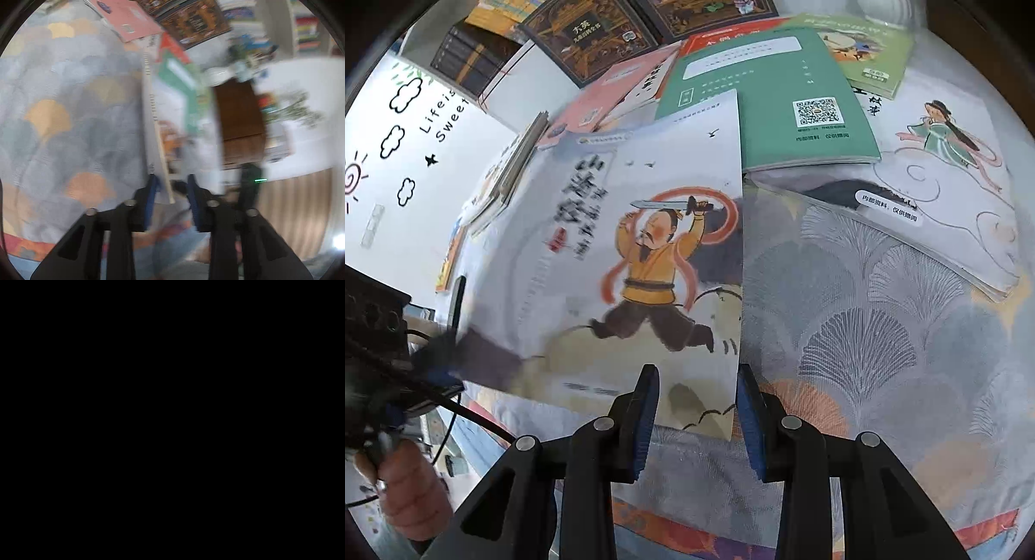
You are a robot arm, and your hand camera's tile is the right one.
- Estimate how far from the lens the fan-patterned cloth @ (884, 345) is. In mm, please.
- 95mm.
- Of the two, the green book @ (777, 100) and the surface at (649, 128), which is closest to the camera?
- The green book @ (777, 100).
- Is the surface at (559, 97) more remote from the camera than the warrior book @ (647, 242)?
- Yes.
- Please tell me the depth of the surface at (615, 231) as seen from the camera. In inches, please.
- 6.6in.
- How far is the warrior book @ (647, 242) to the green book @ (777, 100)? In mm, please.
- 131mm.
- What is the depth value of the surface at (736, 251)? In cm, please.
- 13.5cm.
